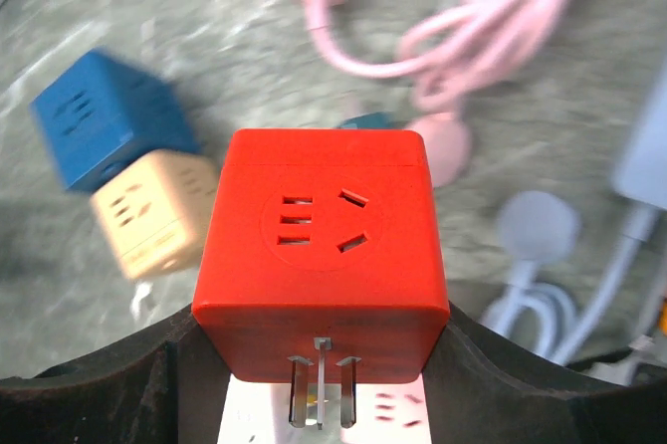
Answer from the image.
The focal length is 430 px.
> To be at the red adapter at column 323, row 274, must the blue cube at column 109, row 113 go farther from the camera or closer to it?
Closer.
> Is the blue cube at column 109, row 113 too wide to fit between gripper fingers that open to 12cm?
Nope.
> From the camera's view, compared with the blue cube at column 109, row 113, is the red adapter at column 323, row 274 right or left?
Right.
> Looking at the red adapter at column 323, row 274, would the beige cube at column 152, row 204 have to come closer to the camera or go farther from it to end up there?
Closer.
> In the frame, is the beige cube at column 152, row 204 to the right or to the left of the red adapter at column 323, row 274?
Left.
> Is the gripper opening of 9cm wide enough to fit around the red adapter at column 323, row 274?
Yep.
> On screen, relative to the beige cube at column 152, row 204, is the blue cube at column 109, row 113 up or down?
Up.
